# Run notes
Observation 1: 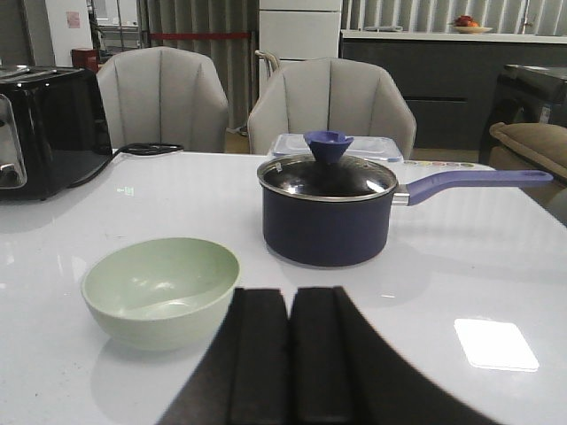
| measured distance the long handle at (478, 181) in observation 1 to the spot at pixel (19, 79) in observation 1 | 642 millimeters |
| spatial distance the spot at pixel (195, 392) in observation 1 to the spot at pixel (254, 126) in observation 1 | 1211 millimeters |
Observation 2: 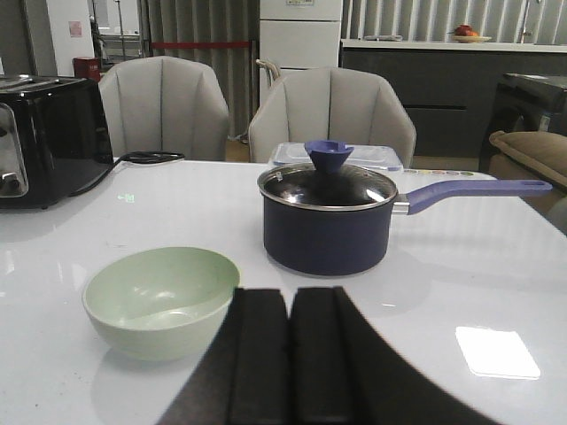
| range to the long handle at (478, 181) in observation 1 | 516 millimeters |
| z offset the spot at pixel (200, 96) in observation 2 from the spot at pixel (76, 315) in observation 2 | 1066 millimeters |
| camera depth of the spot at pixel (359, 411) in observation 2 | 74 millimeters |
